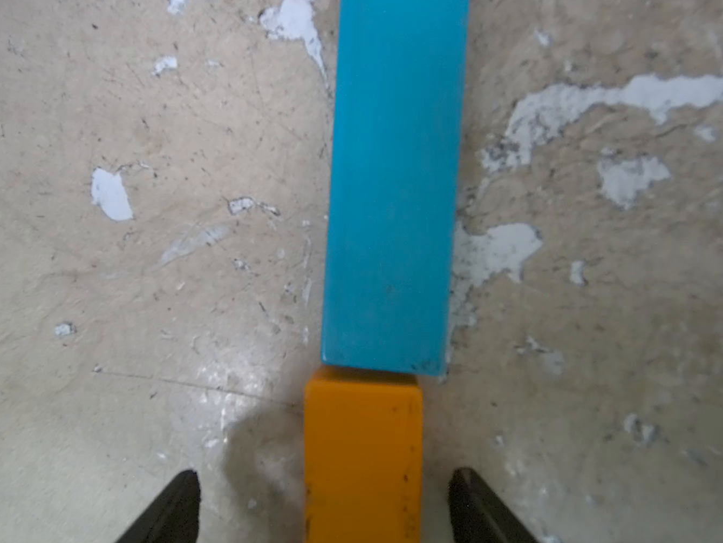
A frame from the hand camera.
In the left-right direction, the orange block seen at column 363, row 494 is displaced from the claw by 0.9cm to the right.
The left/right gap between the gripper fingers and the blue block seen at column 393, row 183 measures 1.6cm to the right.
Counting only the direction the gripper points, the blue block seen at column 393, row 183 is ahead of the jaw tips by 2.3cm.
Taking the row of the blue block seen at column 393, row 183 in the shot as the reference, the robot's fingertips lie below it.
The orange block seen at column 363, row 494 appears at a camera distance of 8.8cm.
